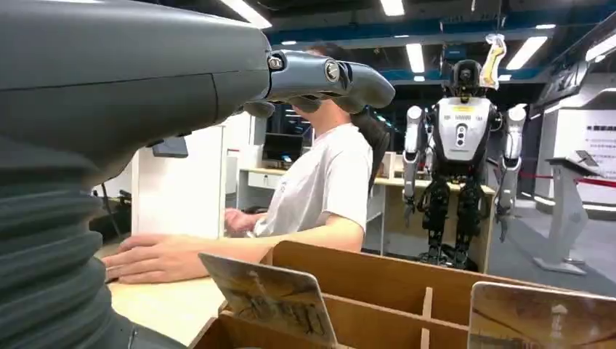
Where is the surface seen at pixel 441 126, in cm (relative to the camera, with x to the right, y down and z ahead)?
(70.7, -27.3, 171.0)

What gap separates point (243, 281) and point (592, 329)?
4.90 inches

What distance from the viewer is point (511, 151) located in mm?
1545

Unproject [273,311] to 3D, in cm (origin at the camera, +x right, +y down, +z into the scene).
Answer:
(-1.7, 6.0, 13.7)

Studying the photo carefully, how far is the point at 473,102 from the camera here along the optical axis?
1675mm

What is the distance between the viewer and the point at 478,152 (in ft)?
5.598

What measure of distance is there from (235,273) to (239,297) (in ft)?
0.065

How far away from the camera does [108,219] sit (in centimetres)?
56.5

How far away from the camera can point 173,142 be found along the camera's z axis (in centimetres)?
45.7

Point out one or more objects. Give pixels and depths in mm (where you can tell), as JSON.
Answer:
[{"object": "card", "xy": [271, 293], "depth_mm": 127}, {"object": "wooden box", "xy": [378, 286]}]

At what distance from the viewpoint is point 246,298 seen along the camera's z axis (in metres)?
0.139

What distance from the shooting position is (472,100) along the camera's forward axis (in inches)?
66.15

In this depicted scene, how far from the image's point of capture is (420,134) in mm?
1820
